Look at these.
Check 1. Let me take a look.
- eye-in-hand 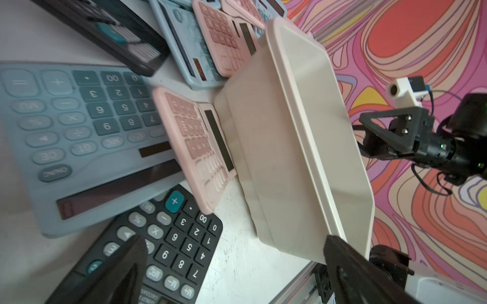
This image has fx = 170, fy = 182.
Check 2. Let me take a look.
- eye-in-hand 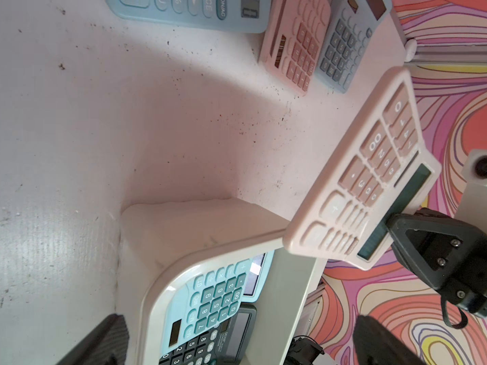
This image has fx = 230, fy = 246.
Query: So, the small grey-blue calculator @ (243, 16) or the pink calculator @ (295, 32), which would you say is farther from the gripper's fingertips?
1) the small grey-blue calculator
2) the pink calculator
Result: 2)
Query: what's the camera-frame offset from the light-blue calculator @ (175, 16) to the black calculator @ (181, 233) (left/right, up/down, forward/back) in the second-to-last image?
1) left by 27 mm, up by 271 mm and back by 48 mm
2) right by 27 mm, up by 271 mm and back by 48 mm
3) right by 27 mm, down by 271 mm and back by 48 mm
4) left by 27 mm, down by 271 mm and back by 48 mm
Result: 3)
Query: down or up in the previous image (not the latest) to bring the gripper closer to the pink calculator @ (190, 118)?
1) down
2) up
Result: 2)
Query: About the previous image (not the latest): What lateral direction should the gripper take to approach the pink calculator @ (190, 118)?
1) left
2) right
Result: 1)
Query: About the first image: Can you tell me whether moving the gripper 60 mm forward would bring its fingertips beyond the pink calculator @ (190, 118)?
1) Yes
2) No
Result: 2)
